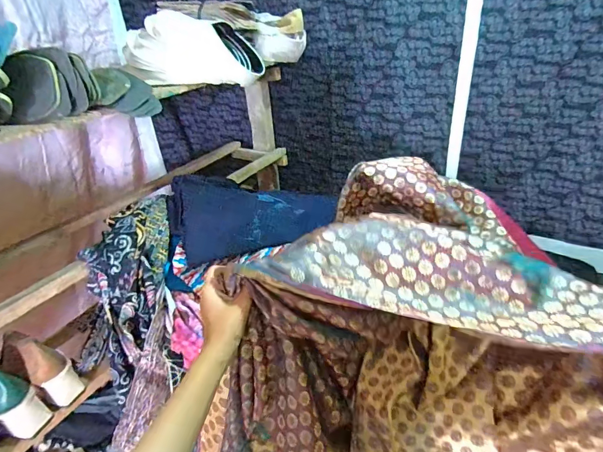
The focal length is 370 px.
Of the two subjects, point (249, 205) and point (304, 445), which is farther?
point (249, 205)

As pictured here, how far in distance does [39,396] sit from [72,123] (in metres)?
0.722

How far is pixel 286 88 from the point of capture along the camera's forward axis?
108.9 centimetres

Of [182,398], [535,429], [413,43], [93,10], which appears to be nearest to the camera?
[182,398]

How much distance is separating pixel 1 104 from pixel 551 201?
3.693 feet

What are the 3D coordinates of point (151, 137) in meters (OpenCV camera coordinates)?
(-0.493, -0.289, 1.231)

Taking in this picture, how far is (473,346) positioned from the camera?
505mm

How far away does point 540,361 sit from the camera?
457 mm

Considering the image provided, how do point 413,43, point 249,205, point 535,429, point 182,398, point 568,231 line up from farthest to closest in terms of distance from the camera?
point 568,231, point 413,43, point 249,205, point 535,429, point 182,398

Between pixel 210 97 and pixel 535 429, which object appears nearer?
pixel 535 429

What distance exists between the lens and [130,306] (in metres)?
0.584

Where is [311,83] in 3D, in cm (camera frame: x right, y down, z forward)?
(2.7, -39.7, 105.1)

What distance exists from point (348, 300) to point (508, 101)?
0.742 meters

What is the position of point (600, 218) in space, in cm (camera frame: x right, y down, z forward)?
(73.5, -1.7, 91.9)

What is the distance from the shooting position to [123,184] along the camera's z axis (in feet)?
3.828

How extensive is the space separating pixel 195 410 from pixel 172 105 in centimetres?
109.2

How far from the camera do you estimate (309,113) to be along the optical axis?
109.7cm

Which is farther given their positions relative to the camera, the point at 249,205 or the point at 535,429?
the point at 249,205

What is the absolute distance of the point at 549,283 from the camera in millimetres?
441

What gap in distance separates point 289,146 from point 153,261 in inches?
26.61

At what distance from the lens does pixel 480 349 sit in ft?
1.648

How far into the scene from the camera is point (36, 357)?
0.588 metres

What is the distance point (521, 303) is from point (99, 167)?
1.116m
